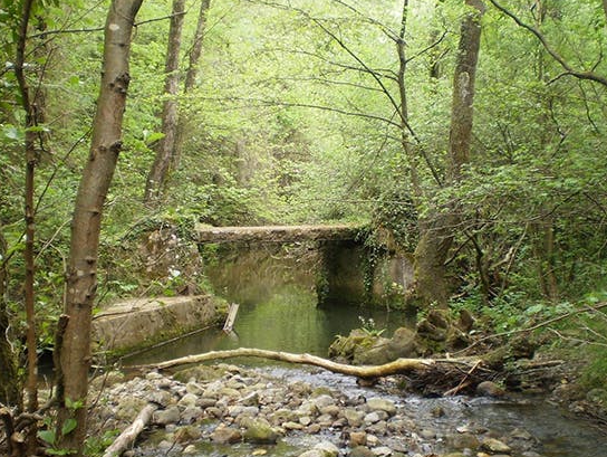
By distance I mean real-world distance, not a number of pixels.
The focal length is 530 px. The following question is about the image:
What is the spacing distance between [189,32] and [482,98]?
9.67 m

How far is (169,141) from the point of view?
12277 mm

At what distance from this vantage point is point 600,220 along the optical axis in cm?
572

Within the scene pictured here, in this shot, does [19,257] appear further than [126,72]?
Yes

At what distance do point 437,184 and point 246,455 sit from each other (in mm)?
5804

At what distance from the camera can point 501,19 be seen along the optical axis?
740 cm

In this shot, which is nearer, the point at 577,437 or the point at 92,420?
the point at 92,420

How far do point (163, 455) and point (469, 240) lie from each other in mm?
5821

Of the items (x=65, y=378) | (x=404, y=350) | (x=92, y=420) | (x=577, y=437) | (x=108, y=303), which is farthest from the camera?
(x=108, y=303)

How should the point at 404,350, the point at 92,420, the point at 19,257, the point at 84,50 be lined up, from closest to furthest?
1. the point at 92,420
2. the point at 19,257
3. the point at 404,350
4. the point at 84,50

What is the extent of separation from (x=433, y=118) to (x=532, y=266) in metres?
3.53

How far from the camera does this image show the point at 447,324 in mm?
7248

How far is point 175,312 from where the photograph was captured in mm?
9829

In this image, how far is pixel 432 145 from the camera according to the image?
977 centimetres

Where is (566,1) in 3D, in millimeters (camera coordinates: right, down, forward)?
(4164, -3591, 8376)

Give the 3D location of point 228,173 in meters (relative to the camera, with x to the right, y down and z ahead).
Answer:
(-2.38, -1.73, 16.87)

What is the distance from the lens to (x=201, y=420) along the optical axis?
5293mm

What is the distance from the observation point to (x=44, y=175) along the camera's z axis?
6887 millimetres

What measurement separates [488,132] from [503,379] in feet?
14.9

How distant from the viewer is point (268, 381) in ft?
22.6

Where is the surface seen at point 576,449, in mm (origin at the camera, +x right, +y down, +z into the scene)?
(2266, 1834, 4417)

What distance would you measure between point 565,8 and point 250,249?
1093cm
